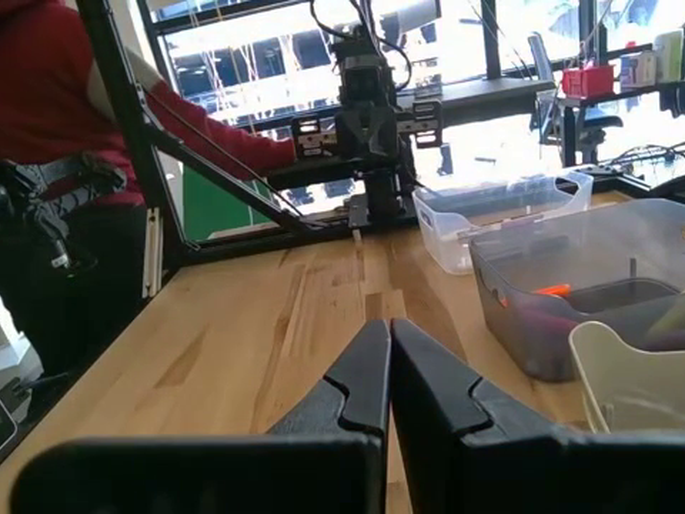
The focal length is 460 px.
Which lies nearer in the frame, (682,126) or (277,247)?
(277,247)

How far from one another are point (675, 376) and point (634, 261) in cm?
23.3

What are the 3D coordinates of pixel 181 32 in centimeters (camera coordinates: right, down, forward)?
(-123.4, -173.0, 355.5)

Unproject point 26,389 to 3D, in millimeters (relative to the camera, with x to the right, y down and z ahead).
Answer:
(-312, 130, 457)

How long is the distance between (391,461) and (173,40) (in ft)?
12.989

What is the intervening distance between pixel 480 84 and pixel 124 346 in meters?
1.158

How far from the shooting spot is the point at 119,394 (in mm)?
459

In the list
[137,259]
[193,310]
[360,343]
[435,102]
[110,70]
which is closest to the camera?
[360,343]

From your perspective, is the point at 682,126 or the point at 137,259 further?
the point at 682,126

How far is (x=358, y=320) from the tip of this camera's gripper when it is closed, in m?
0.396

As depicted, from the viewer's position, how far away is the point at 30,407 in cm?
46.0

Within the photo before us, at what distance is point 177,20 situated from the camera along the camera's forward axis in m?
3.499

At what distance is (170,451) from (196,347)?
20.27 inches

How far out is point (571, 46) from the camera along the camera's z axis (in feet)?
10.814

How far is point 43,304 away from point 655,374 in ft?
3.002

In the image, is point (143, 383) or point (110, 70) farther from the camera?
point (110, 70)

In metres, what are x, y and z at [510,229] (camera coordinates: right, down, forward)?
(0.159, -0.026, 0.436)

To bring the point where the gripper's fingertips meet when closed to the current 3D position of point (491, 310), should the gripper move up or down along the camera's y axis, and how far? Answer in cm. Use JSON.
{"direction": "down", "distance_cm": 2.9}

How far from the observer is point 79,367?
523mm

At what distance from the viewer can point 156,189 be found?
0.746 meters

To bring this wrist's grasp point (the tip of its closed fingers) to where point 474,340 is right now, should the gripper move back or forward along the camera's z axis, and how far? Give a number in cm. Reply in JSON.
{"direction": "forward", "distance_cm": 31.5}

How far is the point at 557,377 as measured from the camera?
1.140 feet

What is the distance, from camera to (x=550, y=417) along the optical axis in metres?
0.320

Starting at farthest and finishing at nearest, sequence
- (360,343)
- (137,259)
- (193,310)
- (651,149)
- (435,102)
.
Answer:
(651,149) > (137,259) > (193,310) > (435,102) > (360,343)

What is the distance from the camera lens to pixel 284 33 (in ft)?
11.885

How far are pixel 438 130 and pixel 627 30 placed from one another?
3.589m

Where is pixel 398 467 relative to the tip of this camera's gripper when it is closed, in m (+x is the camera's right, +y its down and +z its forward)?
(0.025, 0.121, 0.196)
